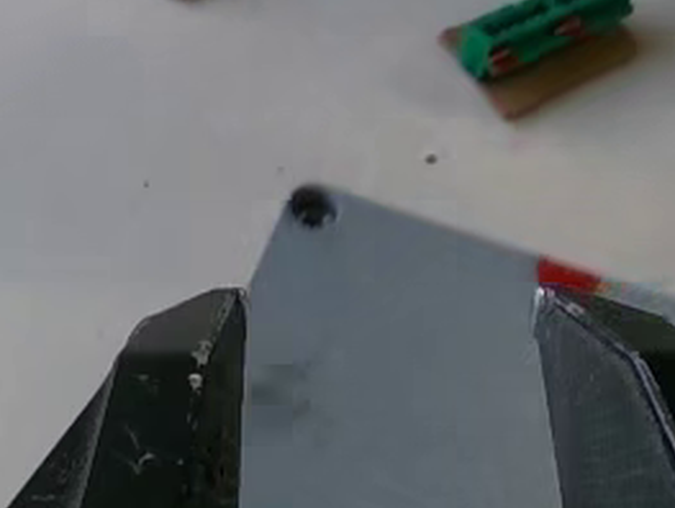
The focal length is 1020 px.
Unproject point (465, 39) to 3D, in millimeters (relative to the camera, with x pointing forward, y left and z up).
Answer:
(233, -29, 49)

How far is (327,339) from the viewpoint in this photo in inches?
5.71

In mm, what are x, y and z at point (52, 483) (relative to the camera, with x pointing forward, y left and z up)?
(68, 20, -16)

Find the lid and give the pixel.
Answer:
(460, 393)

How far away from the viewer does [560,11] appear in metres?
0.234

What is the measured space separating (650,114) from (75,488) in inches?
8.08

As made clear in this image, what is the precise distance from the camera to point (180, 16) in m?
0.245

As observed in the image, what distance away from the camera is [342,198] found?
0.518 ft

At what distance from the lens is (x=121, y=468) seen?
0.066 metres

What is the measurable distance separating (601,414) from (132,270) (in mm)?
141

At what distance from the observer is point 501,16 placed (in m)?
0.232

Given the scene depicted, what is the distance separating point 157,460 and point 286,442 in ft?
0.225

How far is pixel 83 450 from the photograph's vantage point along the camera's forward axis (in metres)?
0.070

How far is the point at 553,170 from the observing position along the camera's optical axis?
232mm
